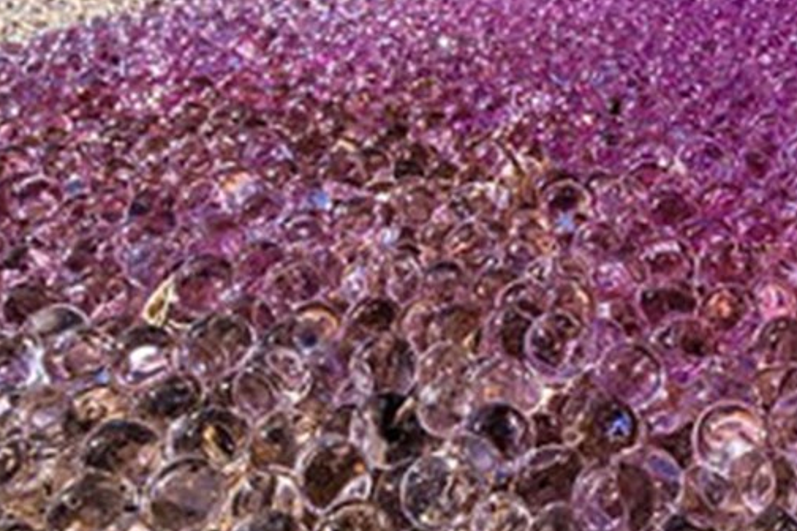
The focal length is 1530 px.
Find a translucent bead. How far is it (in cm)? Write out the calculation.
Location: (443, 389)
Endpoints: (438, 436), (446, 343)
Size in pixels = sqrt((446 - 438)^2 + (436 - 343)^2) = 93 px
Actual size ≈ 1.5 cm
Distance = focal length * actual size / size in pixels = 1530 * 1.5 / 93 = 24.7 cm
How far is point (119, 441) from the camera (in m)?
0.23
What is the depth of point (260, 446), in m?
0.23
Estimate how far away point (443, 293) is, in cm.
27.0
